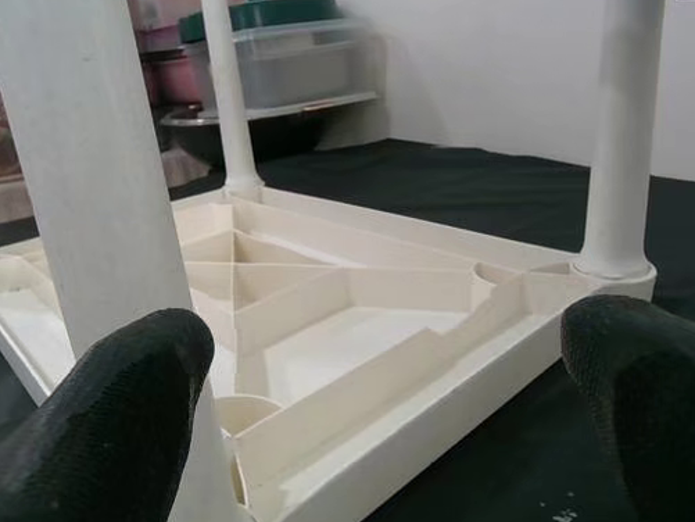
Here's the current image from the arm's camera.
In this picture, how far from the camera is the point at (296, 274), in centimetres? 45.1 centimetres.
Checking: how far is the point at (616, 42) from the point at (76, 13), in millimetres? 332 millimetres.
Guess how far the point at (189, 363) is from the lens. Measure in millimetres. 92 millimetres.
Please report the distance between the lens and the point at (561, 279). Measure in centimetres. 39.5 centimetres.
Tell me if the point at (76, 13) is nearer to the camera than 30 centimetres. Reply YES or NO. YES.
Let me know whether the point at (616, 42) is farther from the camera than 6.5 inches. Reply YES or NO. YES.
